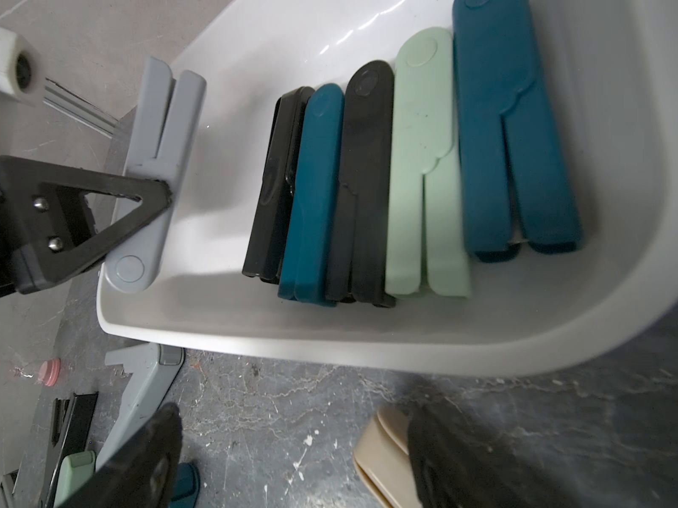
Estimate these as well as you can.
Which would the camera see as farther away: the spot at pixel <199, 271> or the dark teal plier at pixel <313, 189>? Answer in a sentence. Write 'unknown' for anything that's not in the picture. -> I'd go with the spot at pixel <199, 271>.
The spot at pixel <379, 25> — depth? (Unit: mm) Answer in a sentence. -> I'd estimate 218 mm.
